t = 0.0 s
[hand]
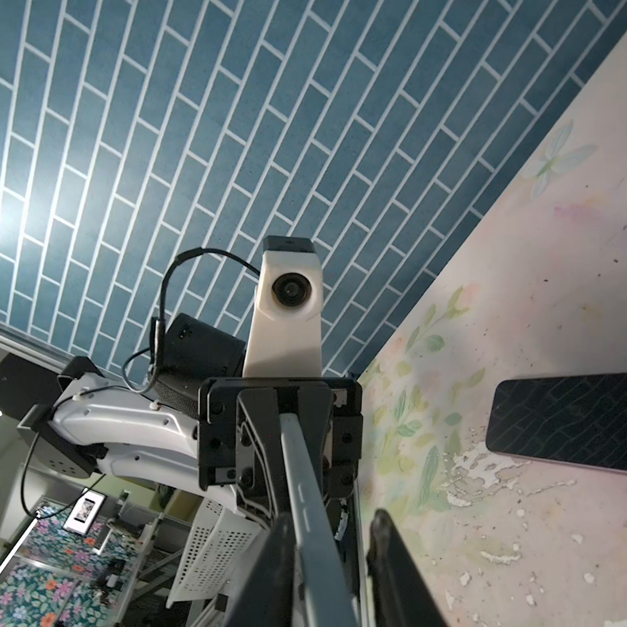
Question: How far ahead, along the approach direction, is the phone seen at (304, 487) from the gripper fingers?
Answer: 1.4 cm

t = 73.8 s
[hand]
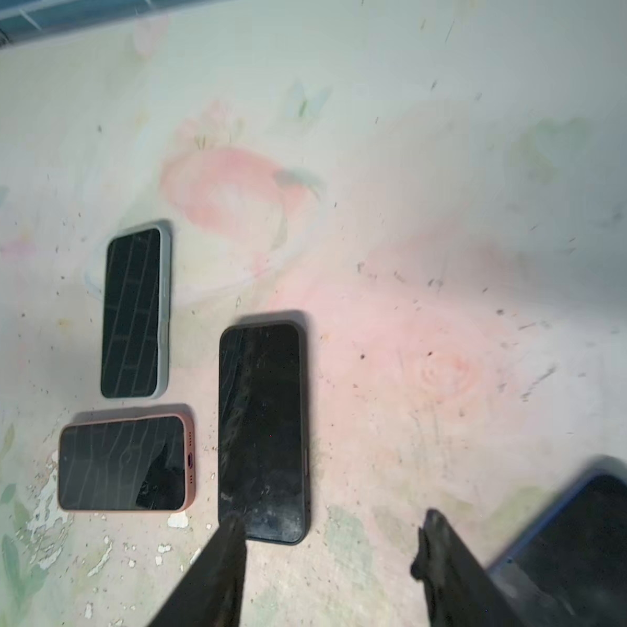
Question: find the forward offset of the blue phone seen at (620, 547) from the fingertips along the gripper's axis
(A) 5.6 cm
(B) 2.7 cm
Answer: (A)

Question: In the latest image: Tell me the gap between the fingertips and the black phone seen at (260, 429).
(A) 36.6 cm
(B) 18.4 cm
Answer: (B)

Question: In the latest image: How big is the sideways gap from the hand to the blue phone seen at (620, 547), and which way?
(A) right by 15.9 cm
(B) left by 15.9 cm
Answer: (A)

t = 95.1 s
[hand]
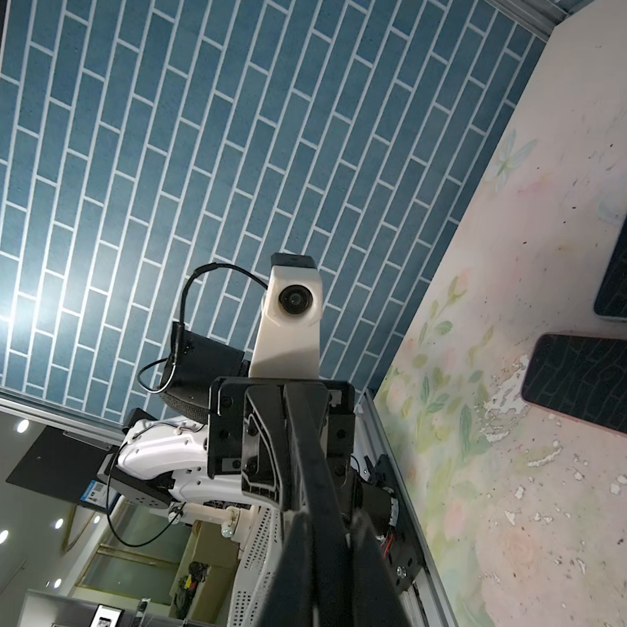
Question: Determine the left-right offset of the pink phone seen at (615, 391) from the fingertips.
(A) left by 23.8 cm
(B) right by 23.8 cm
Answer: (B)

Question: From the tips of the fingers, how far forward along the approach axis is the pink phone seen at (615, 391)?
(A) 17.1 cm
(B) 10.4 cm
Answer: (A)

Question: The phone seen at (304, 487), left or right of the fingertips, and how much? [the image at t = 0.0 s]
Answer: left by 0.6 cm

